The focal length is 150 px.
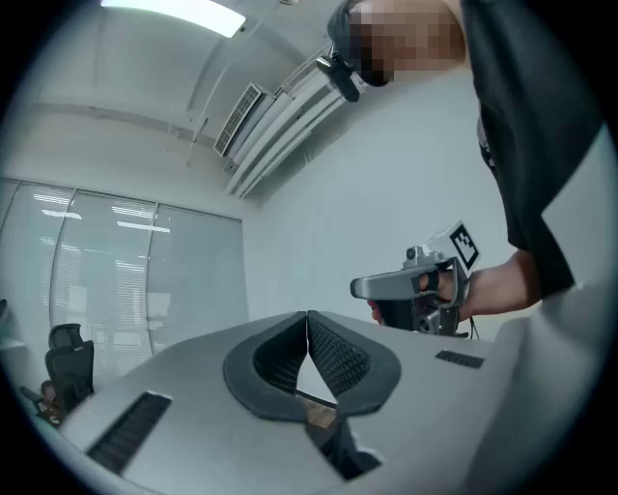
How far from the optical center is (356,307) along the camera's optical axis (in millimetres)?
1013

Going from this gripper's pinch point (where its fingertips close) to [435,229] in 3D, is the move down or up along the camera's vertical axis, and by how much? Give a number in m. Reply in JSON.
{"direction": "up", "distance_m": 0.160}

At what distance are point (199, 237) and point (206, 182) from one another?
0.774 meters

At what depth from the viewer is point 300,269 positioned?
1.408 metres

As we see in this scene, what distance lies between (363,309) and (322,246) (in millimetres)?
629

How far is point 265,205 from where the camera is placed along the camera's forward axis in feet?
6.584

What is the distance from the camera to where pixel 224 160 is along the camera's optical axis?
1.863 meters

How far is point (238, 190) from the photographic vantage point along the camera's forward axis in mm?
1812

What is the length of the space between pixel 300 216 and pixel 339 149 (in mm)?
802

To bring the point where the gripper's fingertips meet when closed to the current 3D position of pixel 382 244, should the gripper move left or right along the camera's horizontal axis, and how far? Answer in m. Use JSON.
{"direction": "right", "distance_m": 0.510}

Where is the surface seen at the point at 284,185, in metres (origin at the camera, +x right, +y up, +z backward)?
(-0.322, 0.795, -1.787)

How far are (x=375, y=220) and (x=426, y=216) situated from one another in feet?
1.170

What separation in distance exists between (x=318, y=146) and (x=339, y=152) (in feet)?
1.160

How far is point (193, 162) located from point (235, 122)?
3.033 ft

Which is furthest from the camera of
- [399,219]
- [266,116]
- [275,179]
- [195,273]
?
[275,179]

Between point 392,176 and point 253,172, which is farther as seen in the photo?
point 253,172

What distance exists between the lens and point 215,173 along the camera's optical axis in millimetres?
1724

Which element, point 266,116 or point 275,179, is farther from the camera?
point 275,179

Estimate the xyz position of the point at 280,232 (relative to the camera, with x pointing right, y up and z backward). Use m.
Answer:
(-0.339, 0.165, -1.689)

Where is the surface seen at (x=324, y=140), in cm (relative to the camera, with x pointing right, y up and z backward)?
(17.9, 121.5, -145.1)

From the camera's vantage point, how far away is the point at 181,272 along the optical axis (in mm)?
1185

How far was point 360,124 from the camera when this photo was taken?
46.45 inches

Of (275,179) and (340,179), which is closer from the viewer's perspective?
(340,179)

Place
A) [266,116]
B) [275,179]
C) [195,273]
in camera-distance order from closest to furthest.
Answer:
[266,116]
[195,273]
[275,179]

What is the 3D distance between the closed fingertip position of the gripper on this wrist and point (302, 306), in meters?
1.332

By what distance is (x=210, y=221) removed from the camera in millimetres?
1559

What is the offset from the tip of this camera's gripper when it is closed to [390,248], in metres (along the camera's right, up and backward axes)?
(0.550, 0.037, -0.815)
